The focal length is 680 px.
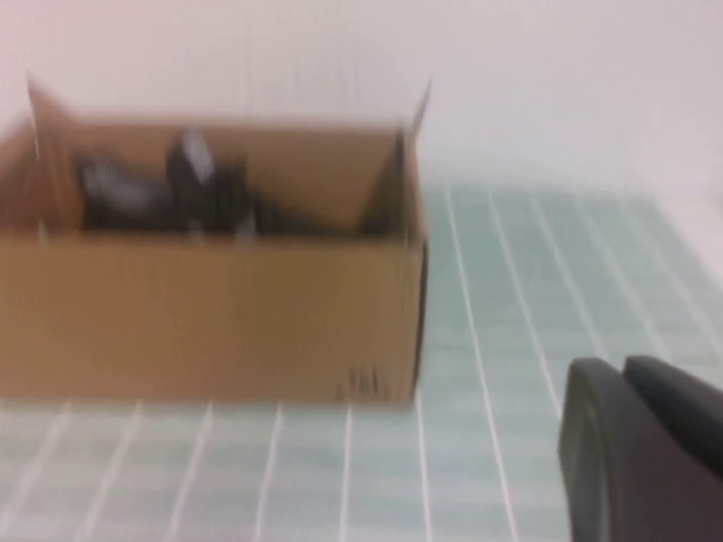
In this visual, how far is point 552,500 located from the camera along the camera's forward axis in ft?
1.458

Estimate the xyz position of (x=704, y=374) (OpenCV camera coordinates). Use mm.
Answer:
(277, 72, 554)

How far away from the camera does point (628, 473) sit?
80 millimetres

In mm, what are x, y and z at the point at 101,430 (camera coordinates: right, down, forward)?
(-190, 108, 510)

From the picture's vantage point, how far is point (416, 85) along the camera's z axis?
0.702m

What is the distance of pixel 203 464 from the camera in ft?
1.587

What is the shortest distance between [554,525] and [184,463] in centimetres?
25.1

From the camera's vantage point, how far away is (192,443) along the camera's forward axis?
19.55 inches

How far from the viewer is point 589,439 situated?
3.67 inches

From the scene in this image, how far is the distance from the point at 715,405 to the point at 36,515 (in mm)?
463

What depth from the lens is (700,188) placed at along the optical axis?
753mm

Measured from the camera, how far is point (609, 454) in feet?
0.279

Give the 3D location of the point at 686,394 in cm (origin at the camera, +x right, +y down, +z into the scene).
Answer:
(4.7, 1.6, 10.0)

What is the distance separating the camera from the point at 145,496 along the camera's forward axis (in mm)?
466
